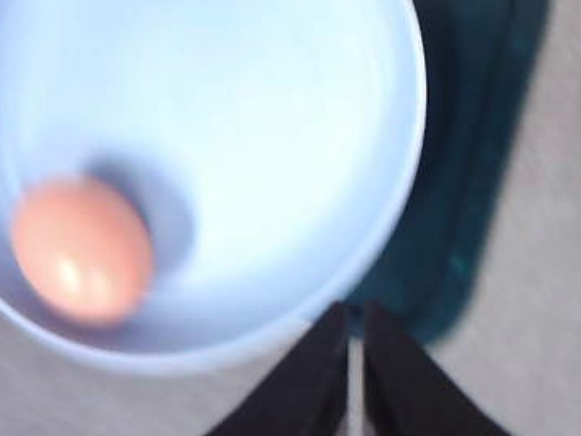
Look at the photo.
[request] To pick up the egg at pixel <83, 252>, how wide is it across in centimetres? Answer in a sentence.
[reply] A grasp on the egg at pixel <83, 252> requires a jaw opening of about 4.4 cm.
[request] Looking at this photo, what's the depth of the egg at pixel <83, 252> in centimetres? Answer in a sentence.
[reply] In camera coordinates, the egg at pixel <83, 252> has a depth of 25.4 cm.
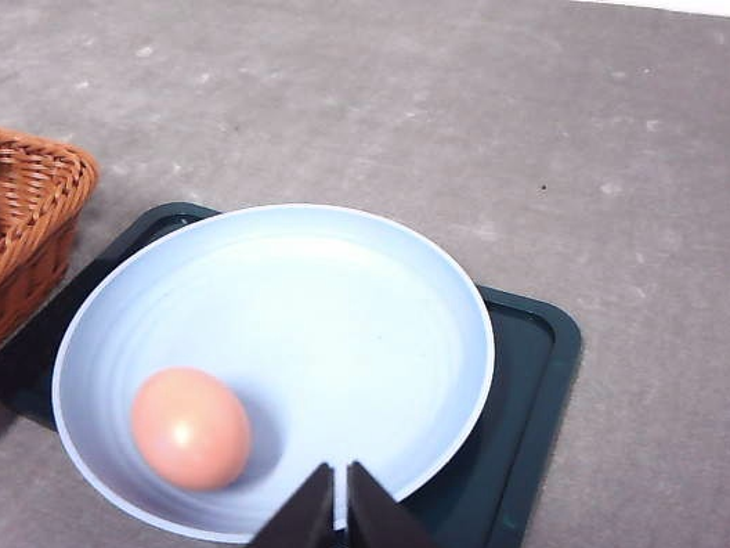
[request] Looking at this photo, what's the depth of the flat black tray at pixel <527, 417> in centimetres? Answer in a sentence.
[reply] In camera coordinates, the flat black tray at pixel <527, 417> has a depth of 28.3 cm.
